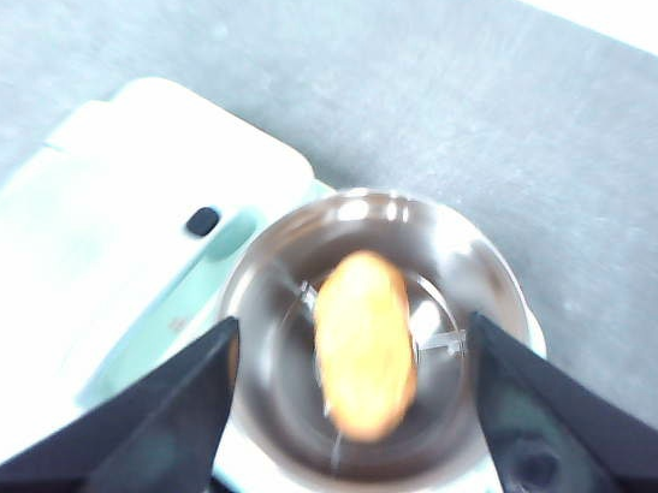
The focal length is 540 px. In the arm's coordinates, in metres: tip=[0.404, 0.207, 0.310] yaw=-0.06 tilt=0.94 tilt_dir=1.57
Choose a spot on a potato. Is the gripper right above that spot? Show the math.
Potato: pixel (362, 342)
Spot straight below the gripper: (377, 476)
Gap right in the picture ≈ -0.004 m
Gap up in the picture ≈ 0.043 m
Picture right, in the arm's axes = (cos(yaw), sin(yaw)) = (cos(-0.06), sin(-0.06)) = (0.998, -0.060)
Picture up, in the arm's axes = (-sin(yaw), cos(yaw)) = (0.060, 0.998)
Move = gap right * picture right + gap up * picture up = -0.004 * (0.998, -0.060) + 0.043 * (0.060, 0.998) = (-0.001, 0.043) m
Goal = tip + move = (0.404, 0.207) + (-0.001, 0.043) = (0.403, 0.250) m
Length of the move = sqrt((-0.001)^2 + 0.043^2) = 0.043 m
Lined up (within 0.02 m)? 0.043 >= 0.02, so no
